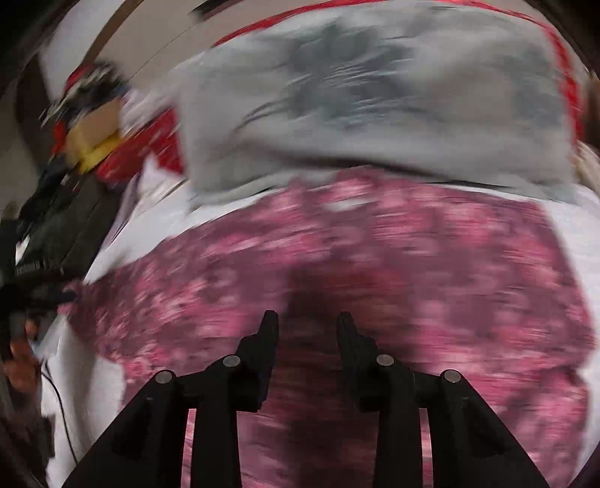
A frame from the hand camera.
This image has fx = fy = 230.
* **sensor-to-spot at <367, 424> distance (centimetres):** 10.4
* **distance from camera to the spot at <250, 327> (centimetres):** 16.5
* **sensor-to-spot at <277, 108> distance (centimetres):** 23.7
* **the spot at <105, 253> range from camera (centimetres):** 39.4
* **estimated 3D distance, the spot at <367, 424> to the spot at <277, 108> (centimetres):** 31.4
